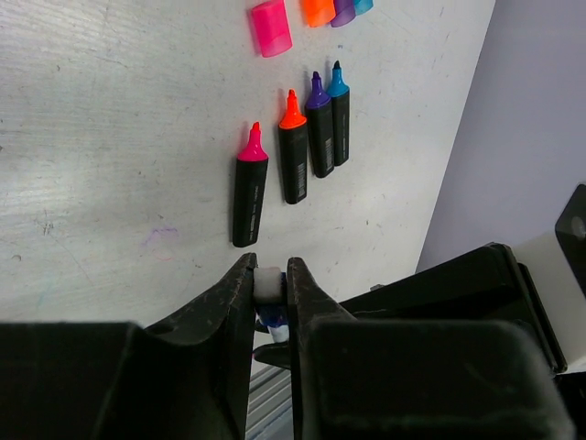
> Compute the depth of the surface at (28,175) in camera coordinates. [inches] Reply in plain English.
The surface at (28,175) lies at roughly 6.8 inches from the camera.
> Compute the depth of the surface at (46,383) in camera coordinates. [inches] Reply in plain English.
The surface at (46,383) lies at roughly 1.2 inches from the camera.
> Compute the depth of the surface at (247,186) in camera coordinates. [inches] Reply in plain English.
The surface at (247,186) lies at roughly 10.7 inches from the camera.
